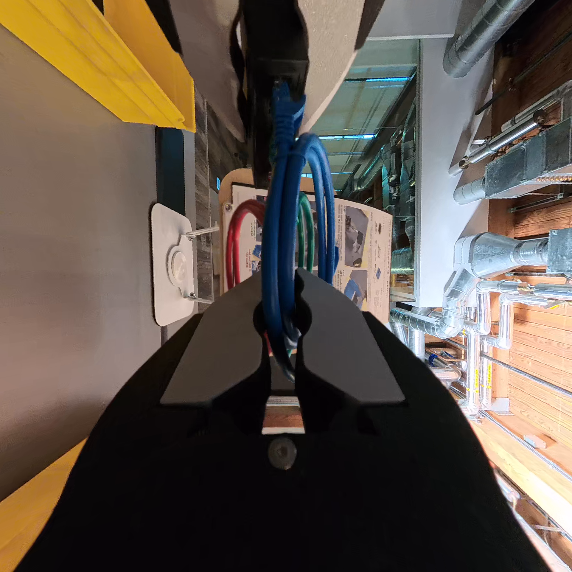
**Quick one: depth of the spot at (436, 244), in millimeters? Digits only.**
2719

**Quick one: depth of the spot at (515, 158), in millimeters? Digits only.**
1901

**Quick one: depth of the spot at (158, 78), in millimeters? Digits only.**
343

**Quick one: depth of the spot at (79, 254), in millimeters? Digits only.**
280

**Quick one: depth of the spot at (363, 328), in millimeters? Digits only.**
88

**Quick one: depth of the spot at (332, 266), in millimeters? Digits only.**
150

